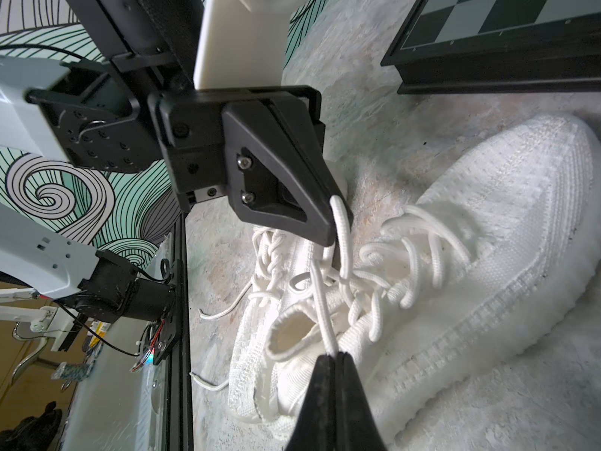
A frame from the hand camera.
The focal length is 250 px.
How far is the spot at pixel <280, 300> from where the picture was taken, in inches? about 8.9 in
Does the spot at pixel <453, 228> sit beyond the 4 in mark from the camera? yes
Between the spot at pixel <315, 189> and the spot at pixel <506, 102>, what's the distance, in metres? about 0.171 m
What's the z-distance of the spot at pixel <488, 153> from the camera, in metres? about 0.133 m
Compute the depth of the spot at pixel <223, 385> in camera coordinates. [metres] about 0.295 m
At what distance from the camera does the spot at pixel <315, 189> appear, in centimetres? about 12.1 cm
